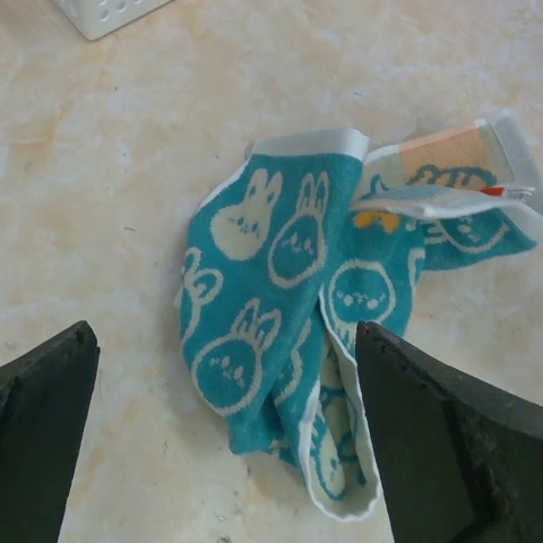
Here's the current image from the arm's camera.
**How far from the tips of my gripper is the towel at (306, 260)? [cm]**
~11.7 cm

